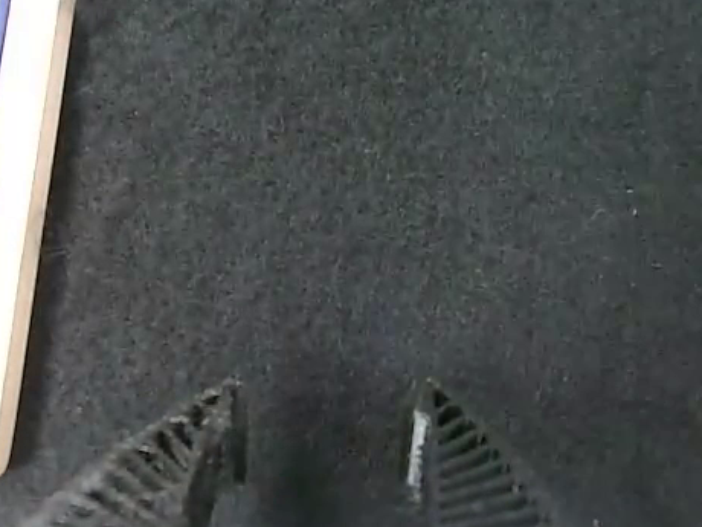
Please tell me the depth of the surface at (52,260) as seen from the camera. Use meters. 0.141m.
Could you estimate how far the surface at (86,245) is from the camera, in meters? 0.142m.
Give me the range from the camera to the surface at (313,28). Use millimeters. 152mm.
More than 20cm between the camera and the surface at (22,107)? No.
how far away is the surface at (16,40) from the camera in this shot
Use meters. 0.142m.
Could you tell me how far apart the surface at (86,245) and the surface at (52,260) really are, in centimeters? 0.8cm.
